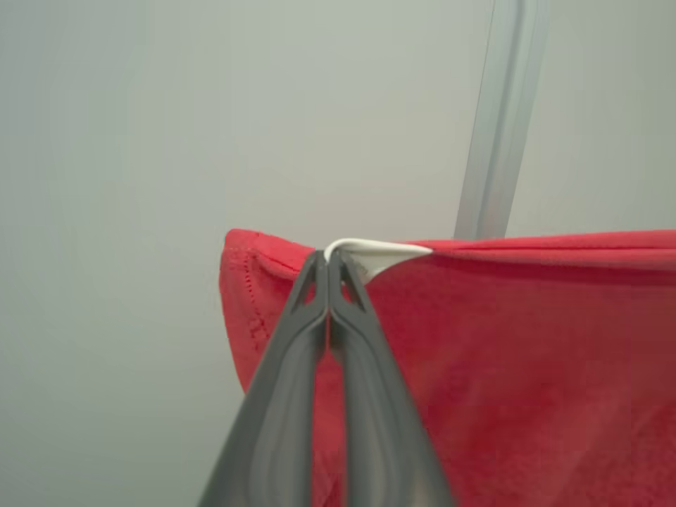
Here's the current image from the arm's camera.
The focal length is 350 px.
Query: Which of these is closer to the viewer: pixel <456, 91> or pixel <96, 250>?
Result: Pixel <96, 250>.
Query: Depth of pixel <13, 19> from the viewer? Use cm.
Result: Roughly 21.8 centimeters.
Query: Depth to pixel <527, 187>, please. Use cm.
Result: Pixel <527, 187> sits about 39.6 centimeters away.
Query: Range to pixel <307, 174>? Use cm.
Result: 32.9 centimeters, roughly.
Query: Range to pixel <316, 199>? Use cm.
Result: Somewhere near 34.0 centimeters.
